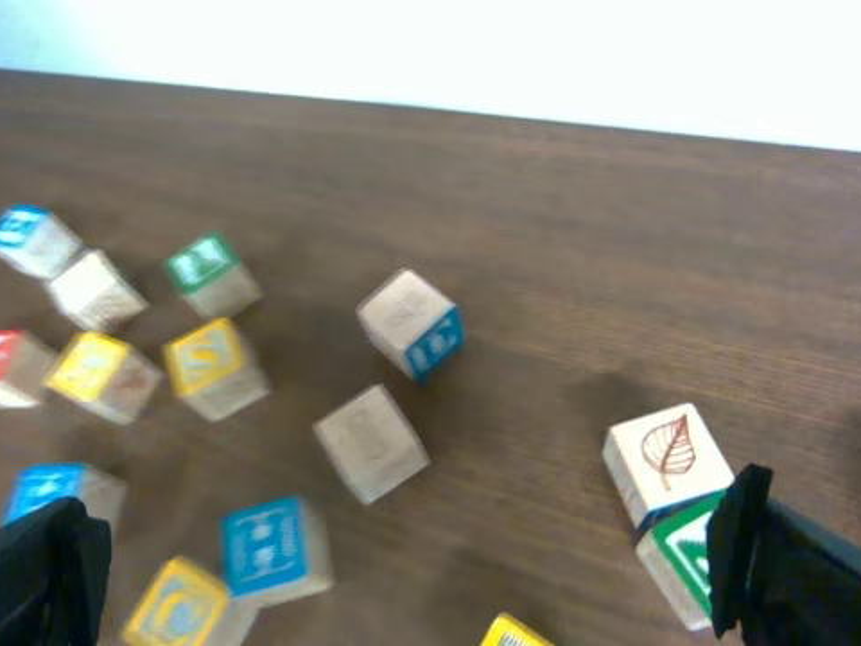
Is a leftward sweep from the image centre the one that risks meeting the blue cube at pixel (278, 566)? yes
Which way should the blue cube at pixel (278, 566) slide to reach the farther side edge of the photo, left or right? right
